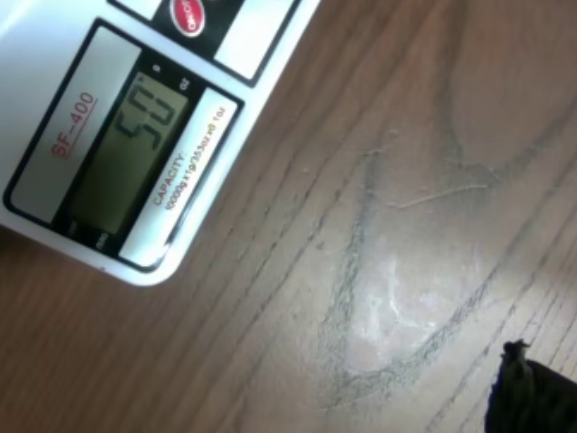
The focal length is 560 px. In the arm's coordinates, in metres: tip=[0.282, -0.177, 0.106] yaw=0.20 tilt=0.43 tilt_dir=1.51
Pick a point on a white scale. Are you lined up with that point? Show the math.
White scale: pixel (78, 134)
Where the gripper would land: (193, 271)
Error right in the picture: about -0.039 m
Error up in the picture: about 0.049 m
Picture right, in the arm's axes = (cos(yaw), sin(yaw)) = (cos(0.20), sin(0.20)) = (0.980, 0.199)
Picture up, in the arm's axes = (-sin(yaw), cos(yaw)) = (-0.199, 0.980)
Move = error right * picture right + error up * picture up = -0.039 * (0.980, 0.199) + 0.049 * (-0.199, 0.980) = (-0.048, 0.040) m
New position = tip + move = (0.282, -0.177) + (-0.048, 0.040) = (0.234, -0.137) m
Distance to move = sqrt((-0.048)^2 + 0.040^2) = 0.062 m
Lined up (within 0.02 m)? 0.062 >= 0.02, so no
